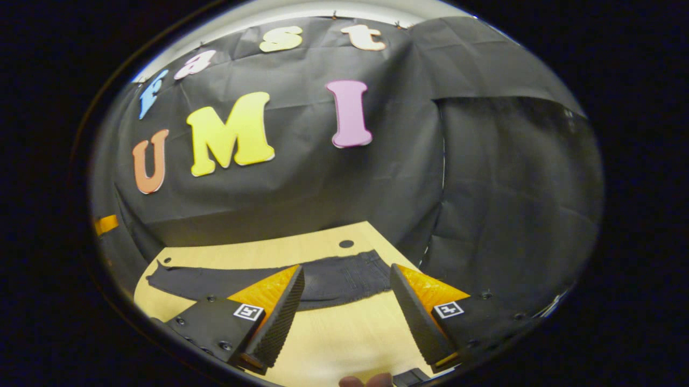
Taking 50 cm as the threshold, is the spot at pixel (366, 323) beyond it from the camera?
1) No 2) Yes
1) No

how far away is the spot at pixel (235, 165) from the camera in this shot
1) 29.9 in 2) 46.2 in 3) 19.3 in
3) 19.3 in

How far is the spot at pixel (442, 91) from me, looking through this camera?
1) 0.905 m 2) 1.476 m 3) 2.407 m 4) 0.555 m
4) 0.555 m

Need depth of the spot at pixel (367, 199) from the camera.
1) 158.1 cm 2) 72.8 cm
2) 72.8 cm

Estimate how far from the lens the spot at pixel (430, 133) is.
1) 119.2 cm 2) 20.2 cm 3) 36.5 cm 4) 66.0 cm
4) 66.0 cm

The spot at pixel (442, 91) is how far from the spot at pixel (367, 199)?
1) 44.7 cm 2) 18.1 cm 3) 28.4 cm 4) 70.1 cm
4) 70.1 cm

